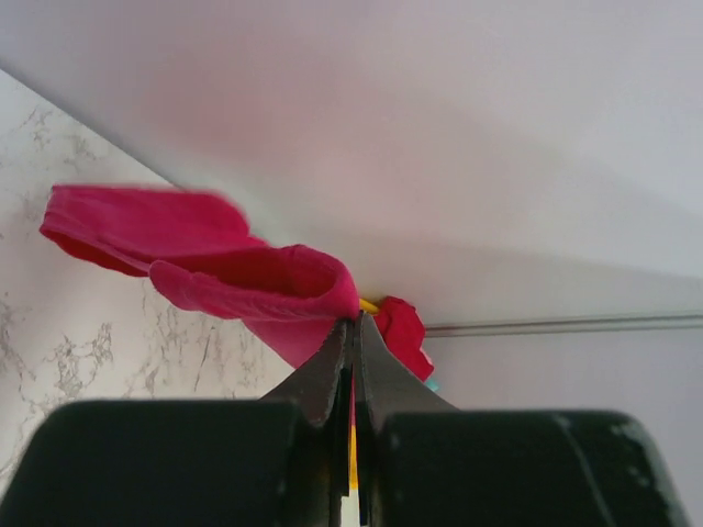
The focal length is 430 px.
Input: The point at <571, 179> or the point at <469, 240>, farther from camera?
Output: The point at <469, 240>.
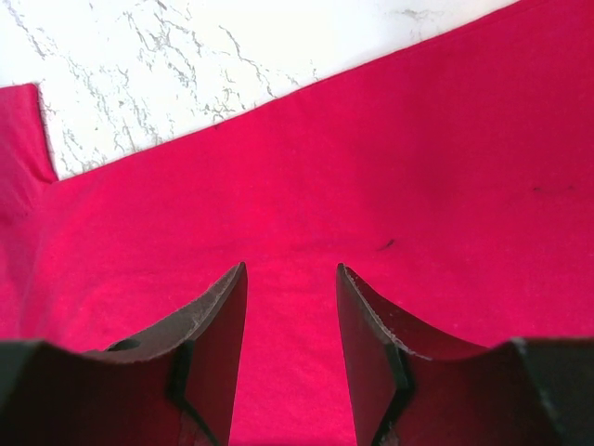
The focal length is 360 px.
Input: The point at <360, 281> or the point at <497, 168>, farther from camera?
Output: The point at <497, 168>.
